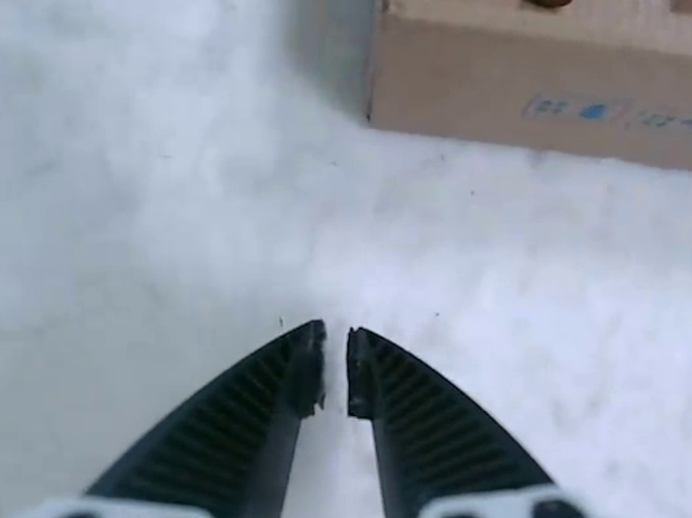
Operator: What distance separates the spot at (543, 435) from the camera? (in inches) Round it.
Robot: 7 inches.
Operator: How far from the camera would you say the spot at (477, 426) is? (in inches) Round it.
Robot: 4 inches.
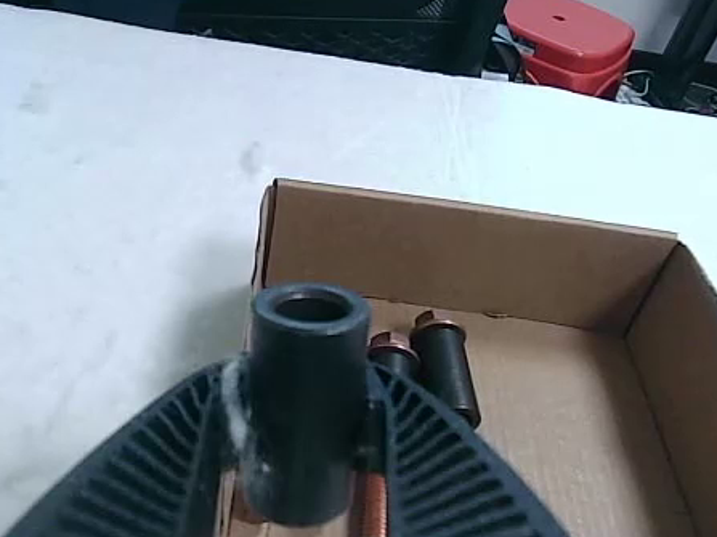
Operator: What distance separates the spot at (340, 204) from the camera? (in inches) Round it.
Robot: 10 inches.
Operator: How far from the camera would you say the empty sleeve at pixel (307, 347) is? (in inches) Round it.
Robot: 4 inches.
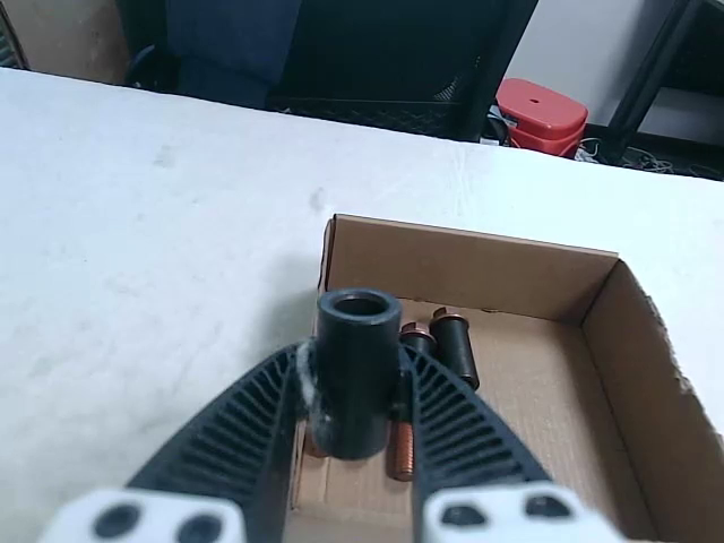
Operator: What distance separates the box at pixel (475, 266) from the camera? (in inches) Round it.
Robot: 11 inches.
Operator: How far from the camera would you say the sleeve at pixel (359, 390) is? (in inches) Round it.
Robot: 5 inches.
